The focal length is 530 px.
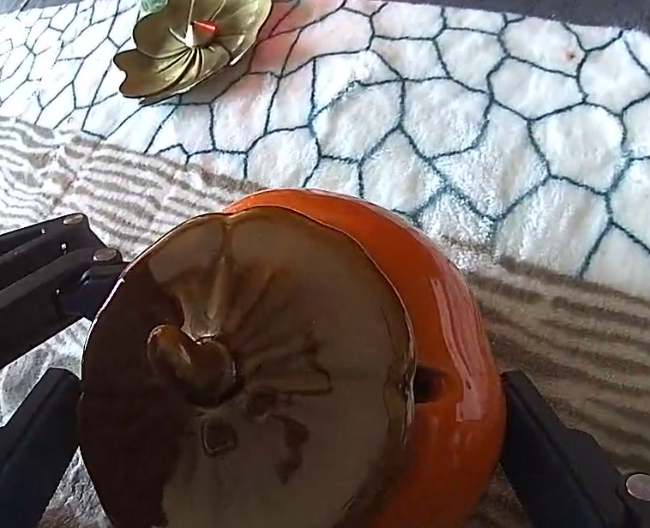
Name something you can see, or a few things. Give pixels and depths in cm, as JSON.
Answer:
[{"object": "jar", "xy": [449, 366], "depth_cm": 8.4}]

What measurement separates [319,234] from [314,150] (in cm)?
9.7

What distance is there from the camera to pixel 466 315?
0.305ft

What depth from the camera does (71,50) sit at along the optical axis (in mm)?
275

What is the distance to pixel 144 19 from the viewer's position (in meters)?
0.240

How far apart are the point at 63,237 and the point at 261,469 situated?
0.379 feet

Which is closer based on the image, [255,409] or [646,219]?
[255,409]

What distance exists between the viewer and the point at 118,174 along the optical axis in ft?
0.698

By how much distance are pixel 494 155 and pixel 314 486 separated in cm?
11.6

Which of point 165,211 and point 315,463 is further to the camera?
point 165,211

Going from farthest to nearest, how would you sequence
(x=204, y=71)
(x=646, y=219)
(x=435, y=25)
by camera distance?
(x=204, y=71) → (x=435, y=25) → (x=646, y=219)

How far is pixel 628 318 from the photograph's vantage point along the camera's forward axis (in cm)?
12.4

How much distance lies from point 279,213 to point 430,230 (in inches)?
2.84

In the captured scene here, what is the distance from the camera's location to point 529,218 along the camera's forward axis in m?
0.144

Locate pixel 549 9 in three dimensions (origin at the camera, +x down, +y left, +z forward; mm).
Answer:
(-92, -85, 168)

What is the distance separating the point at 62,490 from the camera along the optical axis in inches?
6.42

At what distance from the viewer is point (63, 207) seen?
219 mm

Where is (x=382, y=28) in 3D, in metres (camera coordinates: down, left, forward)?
(-0.091, -0.023, 0.192)
